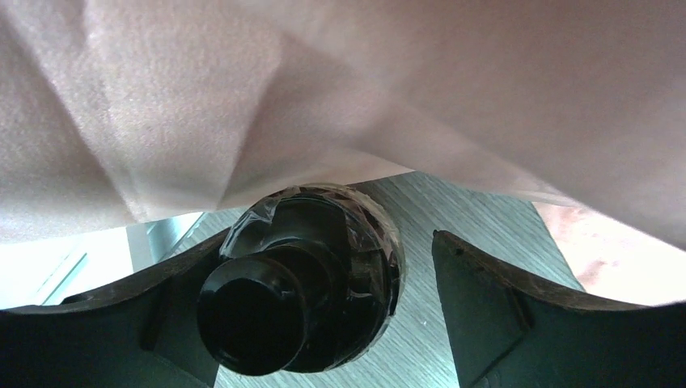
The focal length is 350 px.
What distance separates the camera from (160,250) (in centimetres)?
23.3

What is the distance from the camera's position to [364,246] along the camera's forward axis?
0.115 m

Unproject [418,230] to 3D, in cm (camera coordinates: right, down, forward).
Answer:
(4.5, 2.0, 20.6)

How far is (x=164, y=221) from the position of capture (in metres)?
0.236

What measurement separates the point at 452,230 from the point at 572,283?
0.228 feet

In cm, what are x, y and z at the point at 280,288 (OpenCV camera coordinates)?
(-1.5, 2.2, 8.3)

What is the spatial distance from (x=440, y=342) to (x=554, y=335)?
0.147m

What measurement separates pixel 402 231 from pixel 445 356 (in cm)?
7.5

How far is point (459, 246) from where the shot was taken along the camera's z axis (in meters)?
0.121

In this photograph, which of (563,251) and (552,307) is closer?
(552,307)

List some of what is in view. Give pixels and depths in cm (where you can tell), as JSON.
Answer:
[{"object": "black-capped bottle", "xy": [268, 316], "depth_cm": 8.3}, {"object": "pink cloth", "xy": [323, 81]}]

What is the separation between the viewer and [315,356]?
4.05 inches

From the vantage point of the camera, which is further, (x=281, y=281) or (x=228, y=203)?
(x=228, y=203)

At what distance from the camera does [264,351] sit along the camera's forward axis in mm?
84

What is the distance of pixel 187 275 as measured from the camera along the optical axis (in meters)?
0.097

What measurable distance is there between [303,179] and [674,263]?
19.4cm

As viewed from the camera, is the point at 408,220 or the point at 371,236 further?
the point at 408,220

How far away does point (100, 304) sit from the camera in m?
0.070
